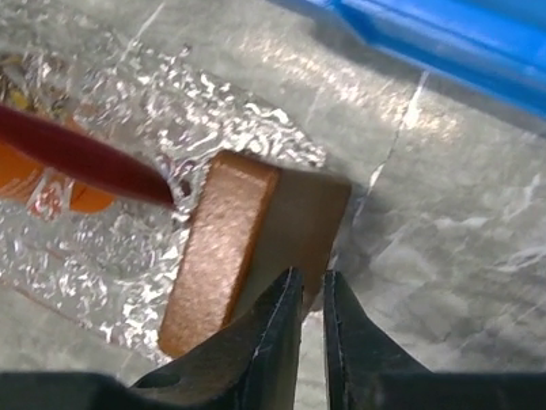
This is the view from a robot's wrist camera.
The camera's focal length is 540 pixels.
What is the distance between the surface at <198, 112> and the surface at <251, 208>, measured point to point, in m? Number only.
0.110

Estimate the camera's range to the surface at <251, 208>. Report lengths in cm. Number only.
13.7

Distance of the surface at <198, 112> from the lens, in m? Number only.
0.236

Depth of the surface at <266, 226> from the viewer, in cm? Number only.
14.0

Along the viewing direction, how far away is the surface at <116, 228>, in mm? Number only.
243

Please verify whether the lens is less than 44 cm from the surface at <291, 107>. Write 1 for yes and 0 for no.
1

